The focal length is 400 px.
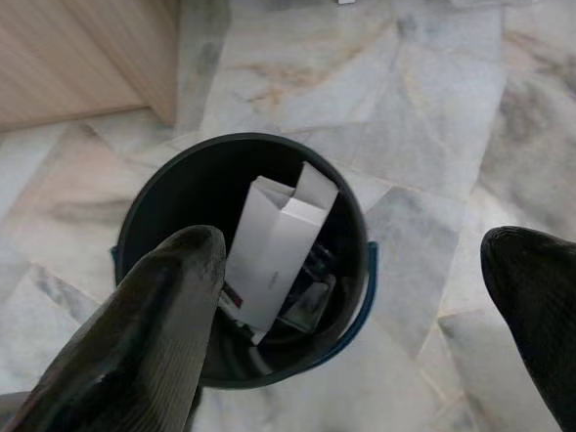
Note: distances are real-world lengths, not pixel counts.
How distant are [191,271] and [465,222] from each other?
707 mm

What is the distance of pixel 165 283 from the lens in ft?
0.222

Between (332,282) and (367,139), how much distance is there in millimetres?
294

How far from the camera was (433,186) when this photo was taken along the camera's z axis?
2.380 ft

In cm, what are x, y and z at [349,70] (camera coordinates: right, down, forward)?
(12.8, -30.4, 81.8)

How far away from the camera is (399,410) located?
2.081ft

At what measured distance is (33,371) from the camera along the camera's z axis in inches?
28.47

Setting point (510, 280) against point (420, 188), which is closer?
point (510, 280)

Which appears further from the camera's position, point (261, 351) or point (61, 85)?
point (61, 85)

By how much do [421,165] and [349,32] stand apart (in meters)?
0.340

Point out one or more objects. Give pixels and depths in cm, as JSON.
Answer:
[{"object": "bin", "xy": [159, 195], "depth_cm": 47.9}, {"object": "white carton", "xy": [278, 244], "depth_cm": 52.8}]

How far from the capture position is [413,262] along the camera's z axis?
690 mm

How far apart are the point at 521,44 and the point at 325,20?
16.22 inches

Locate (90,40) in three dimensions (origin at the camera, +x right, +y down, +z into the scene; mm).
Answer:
(-289, -257, 576)

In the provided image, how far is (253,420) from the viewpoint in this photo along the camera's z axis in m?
0.649

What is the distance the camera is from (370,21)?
84.3 cm

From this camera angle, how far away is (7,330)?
29.62 inches

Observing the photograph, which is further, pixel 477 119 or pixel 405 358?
pixel 477 119
